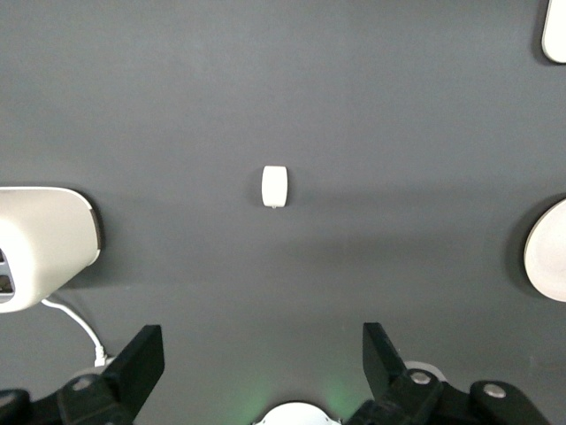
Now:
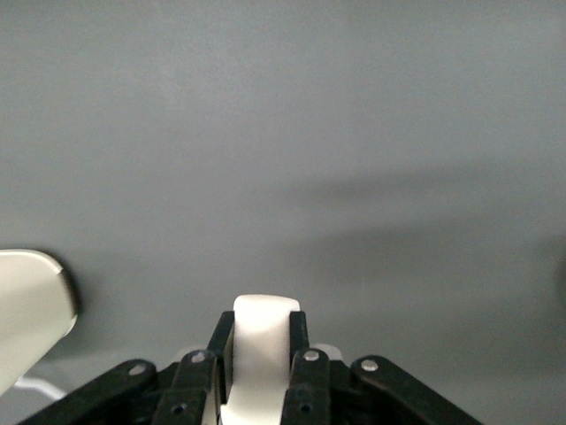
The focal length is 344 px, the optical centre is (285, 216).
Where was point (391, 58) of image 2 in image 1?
[382, 51]
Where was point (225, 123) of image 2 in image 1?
[242, 93]
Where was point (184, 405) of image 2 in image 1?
on the gripper
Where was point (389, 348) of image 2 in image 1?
[362, 298]
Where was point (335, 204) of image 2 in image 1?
[327, 170]
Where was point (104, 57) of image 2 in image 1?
[146, 28]
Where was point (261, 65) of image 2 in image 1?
[275, 47]
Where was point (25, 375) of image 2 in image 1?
[49, 297]
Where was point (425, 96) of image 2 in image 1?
[408, 85]
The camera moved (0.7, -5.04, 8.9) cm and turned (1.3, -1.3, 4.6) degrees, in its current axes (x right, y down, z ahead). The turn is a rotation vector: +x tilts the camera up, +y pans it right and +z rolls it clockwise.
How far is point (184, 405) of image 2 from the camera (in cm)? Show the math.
Match in image 1: it moves with the camera, so can't triangulate
Estimated depth ≈ 8.8 cm
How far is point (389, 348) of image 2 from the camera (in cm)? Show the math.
Match in image 1: (362, 298)
Lens distortion: small
With the camera's turn undone = (362, 298) rotated by (-1.3, 1.3, -4.6) degrees = (377, 300)
Disparity in y = 300 - 348 = -48 px
Pixels from centre = 300 - 216 = 84 px
Depth = (focal length * move down - pixels from centre * move ahead) / disparity = (344 * (-5.04) - 84 * 8.9) / (-48) = (-1733.76 - 747.6) / (-48) = -2481.36 / (-48) = 51.7 cm
